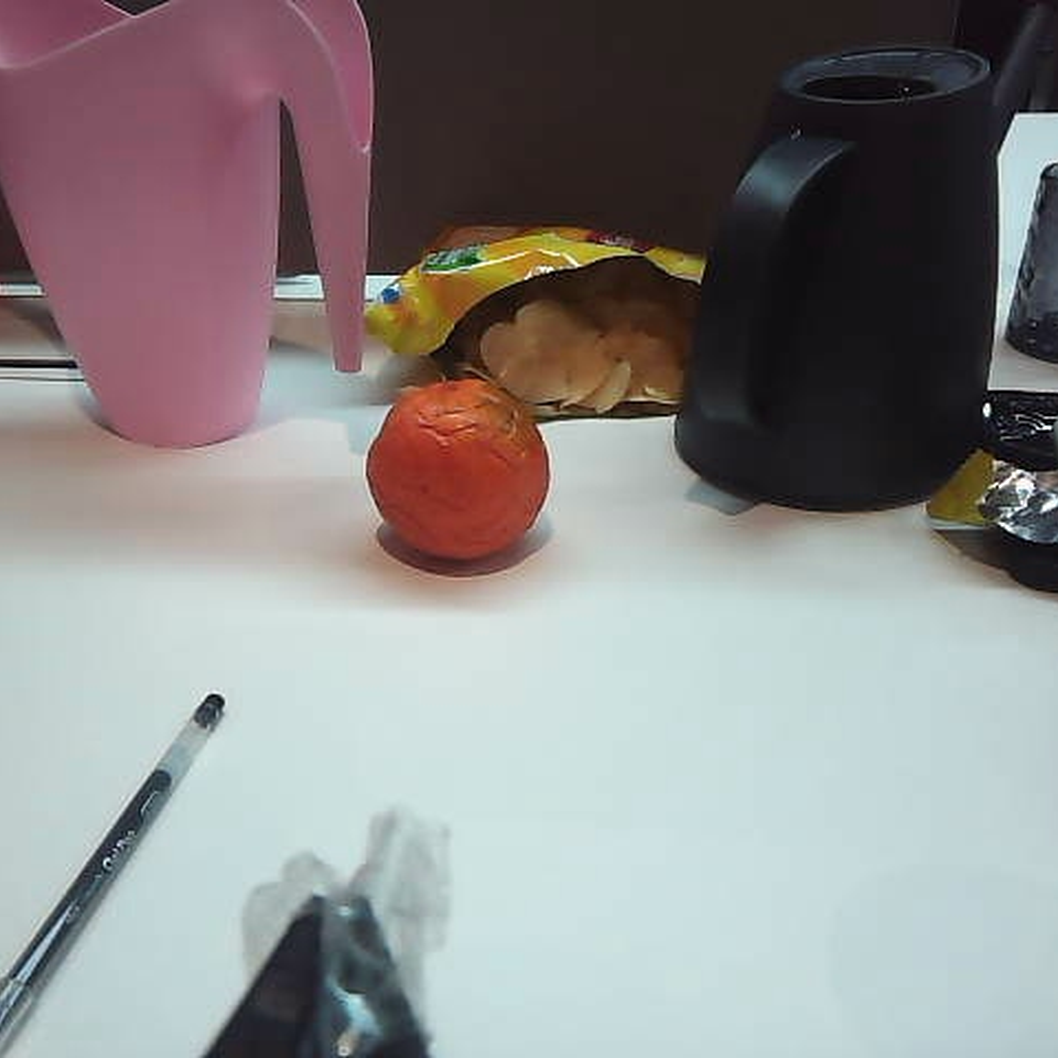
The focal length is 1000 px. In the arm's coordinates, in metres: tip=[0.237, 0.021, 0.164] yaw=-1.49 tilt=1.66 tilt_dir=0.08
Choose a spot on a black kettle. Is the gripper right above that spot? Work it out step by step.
Black kettle: at (849, 276)
Spot straight below the gripper: below the image
Gap right in the image ~ 0.165 m
Gap up in the image ~ 0.332 m
Image right, in the arm's axes = (cos(yaw), sin(yaw)) = (cos(-1.49), sin(-1.49)) = (0.081, -0.997)
Image up, in the arm's axes = (-sin(yaw), cos(yaw)) = (0.997, 0.081)
Move = gap right * image right + gap up * image up = 0.165 * (0.081, -0.997) + 0.332 * (0.997, 0.081) = (0.344, -0.138) m
New position = tip + move = (0.237, 0.021) + (0.344, -0.138) = (0.581, -0.117) m
Length of the move = sqrt(0.344**2 + (-0.138)**2) = 0.371 m
Lined up (within 0.02 m)? 0.371 >= 0.02, so no
